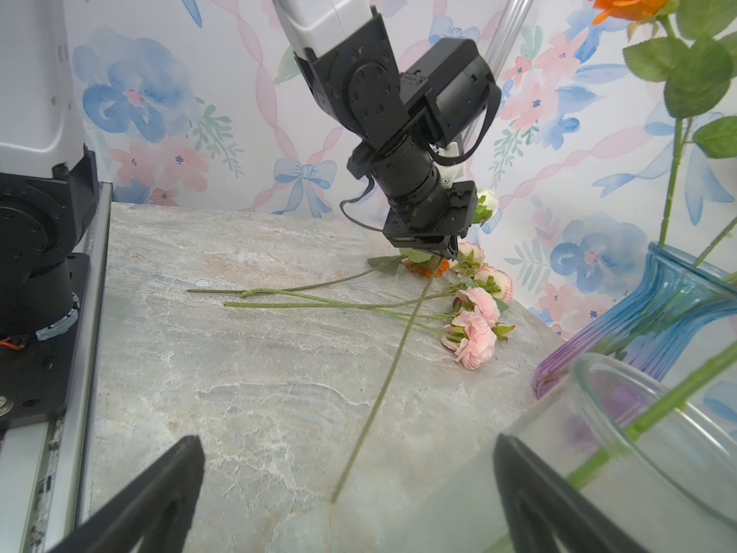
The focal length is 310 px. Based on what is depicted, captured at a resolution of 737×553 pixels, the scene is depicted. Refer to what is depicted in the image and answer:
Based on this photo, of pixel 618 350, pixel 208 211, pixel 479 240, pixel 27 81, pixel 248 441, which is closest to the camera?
pixel 27 81

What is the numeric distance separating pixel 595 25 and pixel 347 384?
0.750 metres

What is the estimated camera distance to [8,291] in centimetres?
21.1

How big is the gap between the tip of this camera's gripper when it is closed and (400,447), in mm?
236

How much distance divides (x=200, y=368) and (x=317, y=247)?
0.311 metres

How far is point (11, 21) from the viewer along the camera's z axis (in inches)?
5.76

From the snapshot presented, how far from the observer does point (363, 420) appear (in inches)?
12.22

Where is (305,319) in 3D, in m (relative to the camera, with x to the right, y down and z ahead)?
(-0.084, 0.052, 0.397)

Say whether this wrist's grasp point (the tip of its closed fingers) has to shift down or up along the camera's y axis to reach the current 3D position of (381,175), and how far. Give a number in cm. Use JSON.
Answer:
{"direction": "up", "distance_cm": 13.9}

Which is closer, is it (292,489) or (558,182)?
(292,489)

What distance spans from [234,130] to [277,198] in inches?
5.91

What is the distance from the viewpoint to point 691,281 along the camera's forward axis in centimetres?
31.9

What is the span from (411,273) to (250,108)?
40.3 centimetres

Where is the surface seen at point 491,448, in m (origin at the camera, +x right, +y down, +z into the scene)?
(0.130, 0.173, 0.342)

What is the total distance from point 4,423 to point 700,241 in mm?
832

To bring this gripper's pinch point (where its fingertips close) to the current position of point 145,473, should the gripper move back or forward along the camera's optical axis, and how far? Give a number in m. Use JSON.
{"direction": "back", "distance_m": 0.021}

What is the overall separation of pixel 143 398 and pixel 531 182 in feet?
2.482

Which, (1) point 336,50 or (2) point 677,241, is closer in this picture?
(1) point 336,50

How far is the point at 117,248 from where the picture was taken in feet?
1.235

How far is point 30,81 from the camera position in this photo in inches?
6.28

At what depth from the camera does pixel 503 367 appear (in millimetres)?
469

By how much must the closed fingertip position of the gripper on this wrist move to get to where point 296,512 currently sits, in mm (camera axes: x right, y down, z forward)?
(-47, 114, 133)

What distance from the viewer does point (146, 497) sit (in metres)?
0.066

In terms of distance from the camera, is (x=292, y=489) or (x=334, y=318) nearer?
(x=292, y=489)

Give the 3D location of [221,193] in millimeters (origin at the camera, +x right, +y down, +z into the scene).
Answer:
(-287, -150, 585)

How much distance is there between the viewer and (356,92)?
228 mm

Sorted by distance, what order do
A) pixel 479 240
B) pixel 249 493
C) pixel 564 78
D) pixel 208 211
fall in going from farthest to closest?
pixel 479 240
pixel 564 78
pixel 208 211
pixel 249 493
